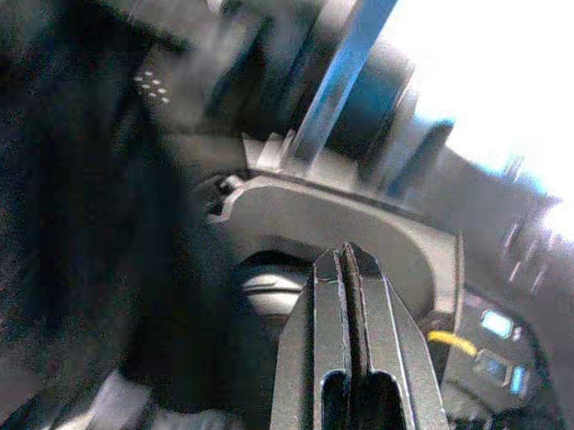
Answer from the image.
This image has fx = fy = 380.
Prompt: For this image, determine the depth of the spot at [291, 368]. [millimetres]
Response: Roughly 70 mm

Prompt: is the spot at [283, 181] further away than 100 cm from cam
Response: No

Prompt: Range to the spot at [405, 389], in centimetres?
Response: Roughly 6.2 cm

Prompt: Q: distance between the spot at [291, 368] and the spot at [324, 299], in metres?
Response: Roughly 0.017 m

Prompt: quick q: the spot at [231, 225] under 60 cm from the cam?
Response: Yes

